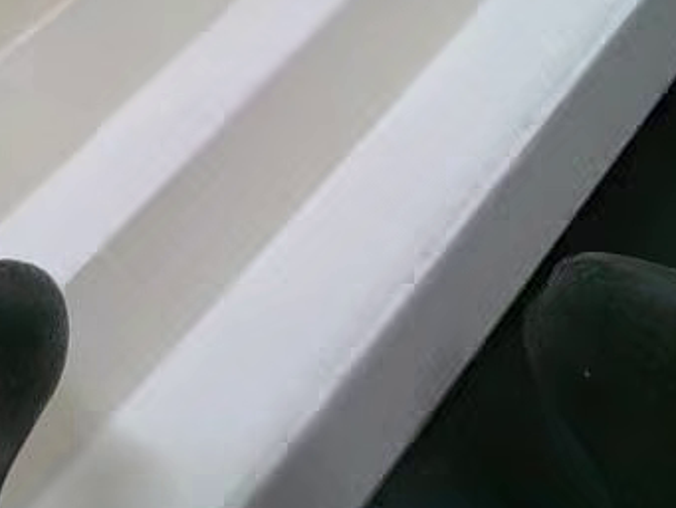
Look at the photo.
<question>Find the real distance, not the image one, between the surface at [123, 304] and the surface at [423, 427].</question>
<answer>Approximately 50 millimetres</answer>
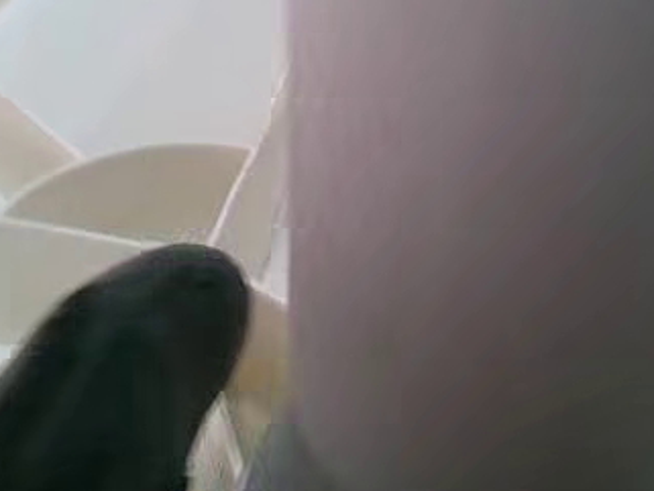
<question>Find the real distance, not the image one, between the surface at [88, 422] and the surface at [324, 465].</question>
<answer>Approximately 20 millimetres</answer>
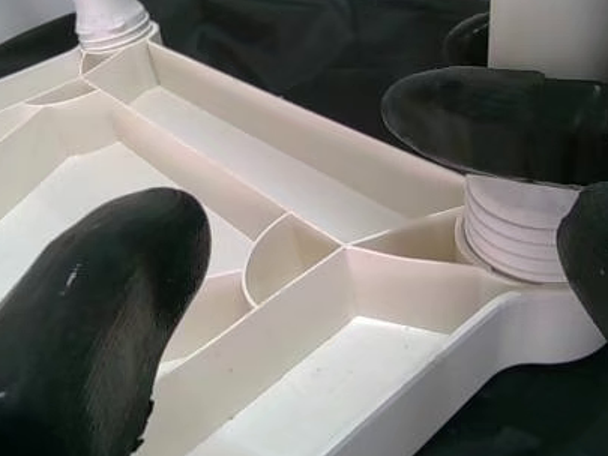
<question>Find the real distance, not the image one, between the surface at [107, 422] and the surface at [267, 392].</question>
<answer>Approximately 133 millimetres</answer>
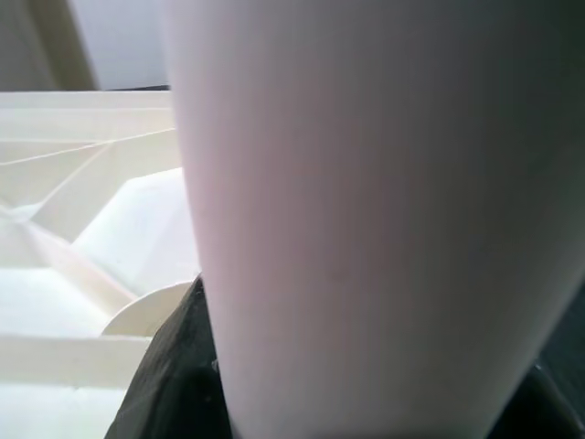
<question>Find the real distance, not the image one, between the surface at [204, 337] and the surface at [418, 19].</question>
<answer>Approximately 56 millimetres</answer>
